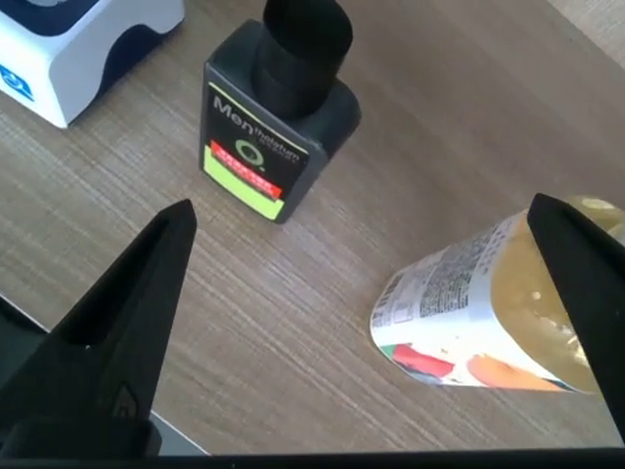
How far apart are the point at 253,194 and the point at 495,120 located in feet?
0.732

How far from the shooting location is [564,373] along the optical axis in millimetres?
136

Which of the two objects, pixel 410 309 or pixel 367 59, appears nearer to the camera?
pixel 410 309

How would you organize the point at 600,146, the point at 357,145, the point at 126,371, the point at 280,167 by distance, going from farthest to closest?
the point at 600,146 → the point at 357,145 → the point at 280,167 → the point at 126,371

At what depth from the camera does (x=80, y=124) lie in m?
0.245

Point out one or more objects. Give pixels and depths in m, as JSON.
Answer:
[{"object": "yellow bottle", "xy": [483, 319], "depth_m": 0.145}]

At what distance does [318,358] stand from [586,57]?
14.92 inches

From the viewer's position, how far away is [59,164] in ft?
0.777

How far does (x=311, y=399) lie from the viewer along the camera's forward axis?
9.51 inches

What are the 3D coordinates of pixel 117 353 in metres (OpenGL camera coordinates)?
(-0.034, -0.021, -0.075)

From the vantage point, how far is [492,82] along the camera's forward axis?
352 mm

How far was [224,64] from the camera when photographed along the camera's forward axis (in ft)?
0.547

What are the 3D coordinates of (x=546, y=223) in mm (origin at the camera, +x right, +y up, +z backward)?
(59, 3, -105)

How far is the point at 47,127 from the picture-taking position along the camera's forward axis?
9.45 inches

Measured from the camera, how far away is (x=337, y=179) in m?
0.286

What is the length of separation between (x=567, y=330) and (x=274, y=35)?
0.432ft

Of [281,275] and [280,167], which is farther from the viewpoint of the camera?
[281,275]

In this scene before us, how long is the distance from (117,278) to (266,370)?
16.7cm
